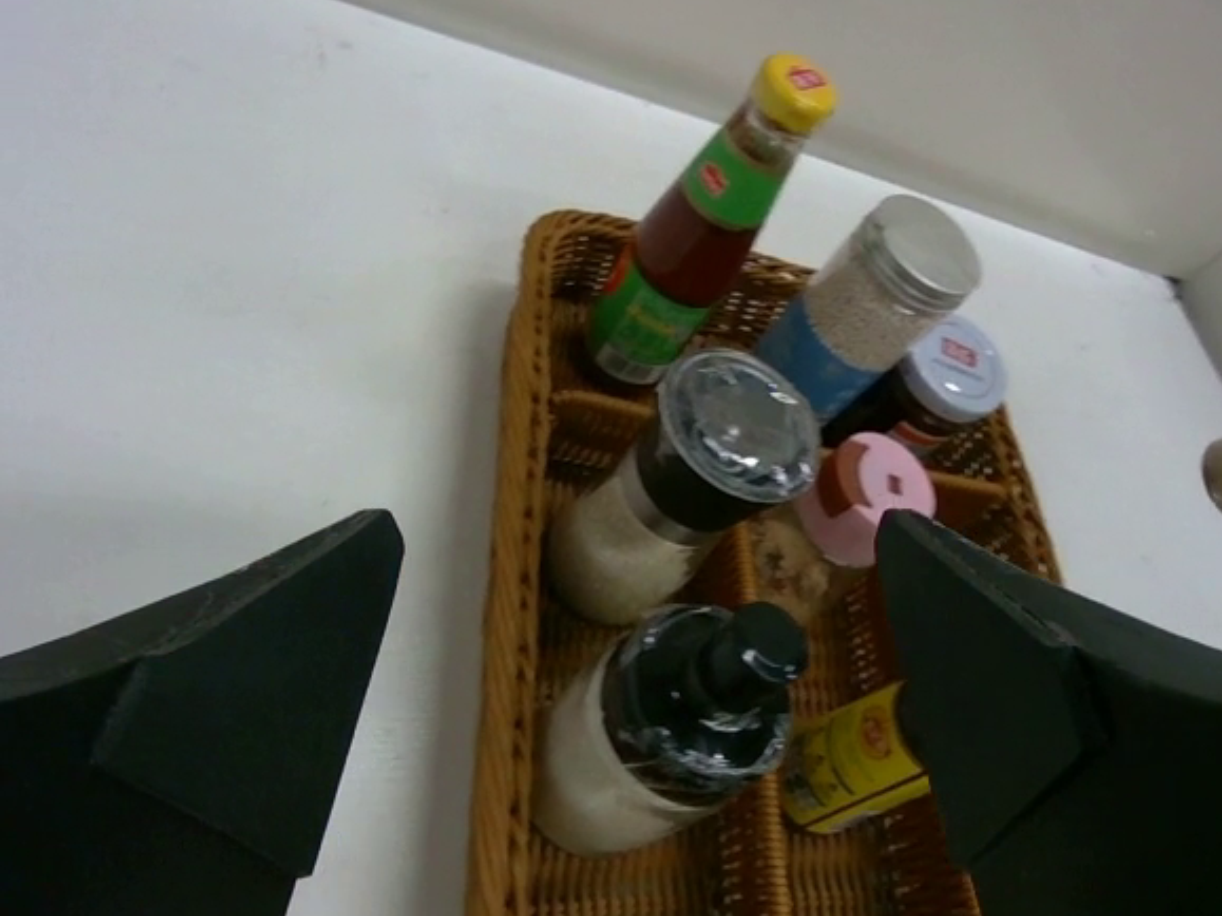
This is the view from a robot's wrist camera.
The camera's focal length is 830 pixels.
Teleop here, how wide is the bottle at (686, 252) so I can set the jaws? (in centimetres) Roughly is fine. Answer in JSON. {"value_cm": 4}
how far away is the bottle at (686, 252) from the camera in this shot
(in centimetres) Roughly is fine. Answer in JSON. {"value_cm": 36}
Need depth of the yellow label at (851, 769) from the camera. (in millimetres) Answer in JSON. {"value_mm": 305}
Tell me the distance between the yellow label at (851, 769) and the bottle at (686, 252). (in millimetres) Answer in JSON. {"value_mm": 220}
